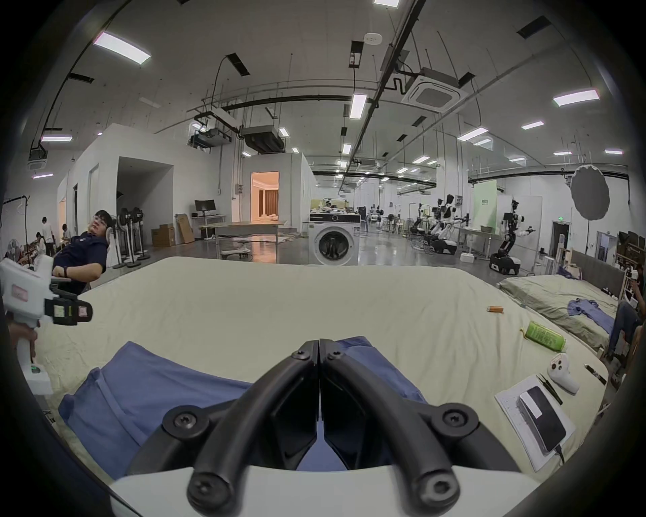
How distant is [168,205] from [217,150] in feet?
9.61

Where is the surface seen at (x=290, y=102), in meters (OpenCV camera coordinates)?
(-1.276, -6.065, 5.706)

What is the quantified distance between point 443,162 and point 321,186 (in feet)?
17.53

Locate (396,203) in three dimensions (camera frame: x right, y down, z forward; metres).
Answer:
(3.234, -2.450, 7.821)

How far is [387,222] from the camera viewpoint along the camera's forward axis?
7917 millimetres

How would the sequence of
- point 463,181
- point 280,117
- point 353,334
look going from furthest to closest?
point 280,117 > point 463,181 > point 353,334

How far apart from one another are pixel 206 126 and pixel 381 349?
6.99 metres

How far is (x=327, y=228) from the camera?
216.2 cm

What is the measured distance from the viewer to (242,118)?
5186 millimetres

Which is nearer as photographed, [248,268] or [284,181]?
[248,268]

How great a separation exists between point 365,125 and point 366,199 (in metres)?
3.58

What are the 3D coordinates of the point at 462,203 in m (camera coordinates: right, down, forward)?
(5.258, -2.085, 5.790)

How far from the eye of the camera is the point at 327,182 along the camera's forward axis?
8257 mm

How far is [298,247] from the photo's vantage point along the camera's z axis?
4.77 metres

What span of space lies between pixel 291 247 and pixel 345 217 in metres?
2.90

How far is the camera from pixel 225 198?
611.6cm

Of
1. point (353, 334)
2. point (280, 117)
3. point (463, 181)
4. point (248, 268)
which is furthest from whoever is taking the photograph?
point (280, 117)

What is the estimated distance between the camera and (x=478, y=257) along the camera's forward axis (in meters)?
4.08

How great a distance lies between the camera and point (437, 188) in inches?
248.23

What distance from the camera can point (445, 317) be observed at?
51.2cm

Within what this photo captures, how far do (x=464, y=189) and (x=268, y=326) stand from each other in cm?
803.1

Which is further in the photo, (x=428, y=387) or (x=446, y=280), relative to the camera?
(x=446, y=280)

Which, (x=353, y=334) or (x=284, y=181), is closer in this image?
(x=353, y=334)
